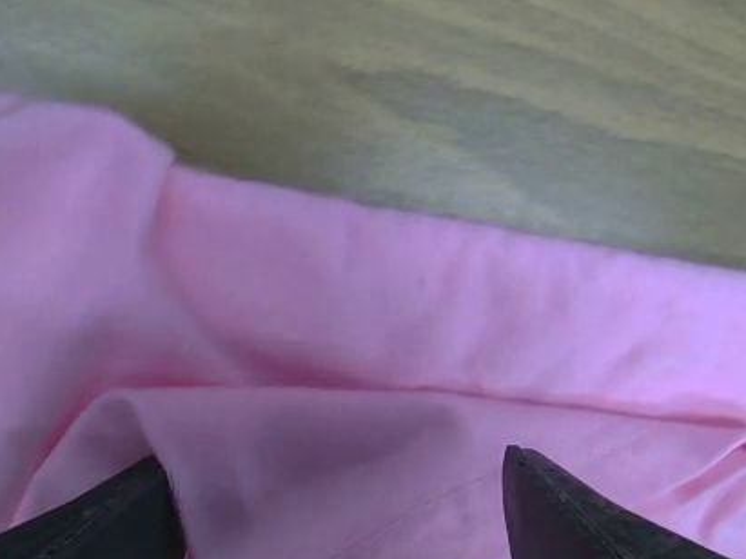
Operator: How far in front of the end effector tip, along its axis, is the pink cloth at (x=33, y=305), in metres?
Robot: 0.018 metres
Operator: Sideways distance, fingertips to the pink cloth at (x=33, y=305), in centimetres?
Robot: left by 6.1 centimetres
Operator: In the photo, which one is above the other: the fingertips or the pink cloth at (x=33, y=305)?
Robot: the pink cloth at (x=33, y=305)
